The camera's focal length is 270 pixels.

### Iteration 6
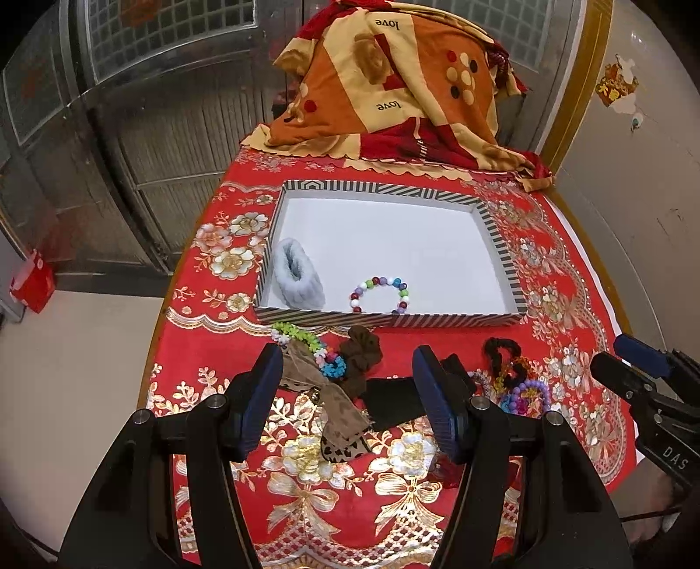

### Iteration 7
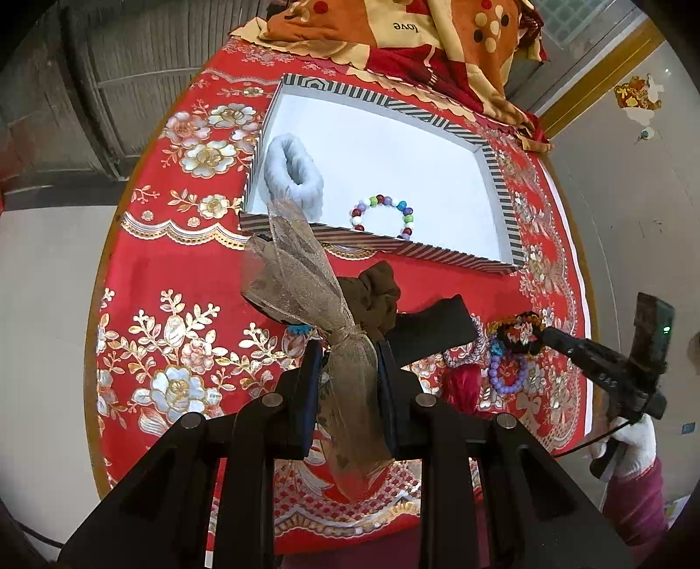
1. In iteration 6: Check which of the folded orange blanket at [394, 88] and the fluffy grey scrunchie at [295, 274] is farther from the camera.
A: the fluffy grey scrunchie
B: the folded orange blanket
B
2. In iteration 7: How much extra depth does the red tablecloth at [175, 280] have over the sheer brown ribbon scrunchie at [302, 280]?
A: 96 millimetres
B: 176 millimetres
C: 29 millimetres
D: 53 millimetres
A
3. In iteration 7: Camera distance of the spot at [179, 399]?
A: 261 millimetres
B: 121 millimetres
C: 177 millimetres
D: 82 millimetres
C
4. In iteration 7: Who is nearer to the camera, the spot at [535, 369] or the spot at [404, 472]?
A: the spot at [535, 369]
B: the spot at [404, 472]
B
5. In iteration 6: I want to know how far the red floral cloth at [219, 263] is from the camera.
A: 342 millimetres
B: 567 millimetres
A
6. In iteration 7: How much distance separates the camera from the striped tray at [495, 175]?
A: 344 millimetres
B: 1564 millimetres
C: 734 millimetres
A
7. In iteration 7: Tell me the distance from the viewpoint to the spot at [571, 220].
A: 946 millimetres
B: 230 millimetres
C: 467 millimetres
C
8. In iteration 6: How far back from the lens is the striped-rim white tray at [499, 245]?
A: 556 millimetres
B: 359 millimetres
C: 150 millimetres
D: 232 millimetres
B
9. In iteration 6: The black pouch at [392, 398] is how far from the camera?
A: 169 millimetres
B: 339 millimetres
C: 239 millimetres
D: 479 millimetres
C
